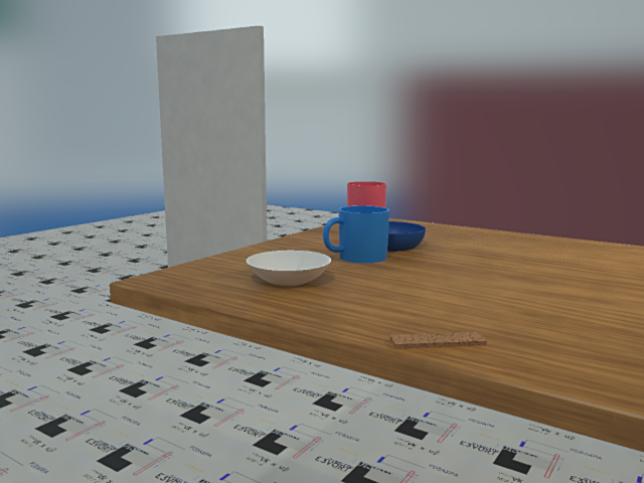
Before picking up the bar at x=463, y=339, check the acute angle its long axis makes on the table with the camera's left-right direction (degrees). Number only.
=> 6
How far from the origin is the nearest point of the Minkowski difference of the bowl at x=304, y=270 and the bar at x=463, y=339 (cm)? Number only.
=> 19
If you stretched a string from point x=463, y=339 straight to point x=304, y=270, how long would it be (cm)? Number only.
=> 25
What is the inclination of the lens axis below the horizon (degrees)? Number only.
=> 12
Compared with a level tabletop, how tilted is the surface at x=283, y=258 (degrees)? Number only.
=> 54
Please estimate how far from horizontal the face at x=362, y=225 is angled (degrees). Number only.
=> 89
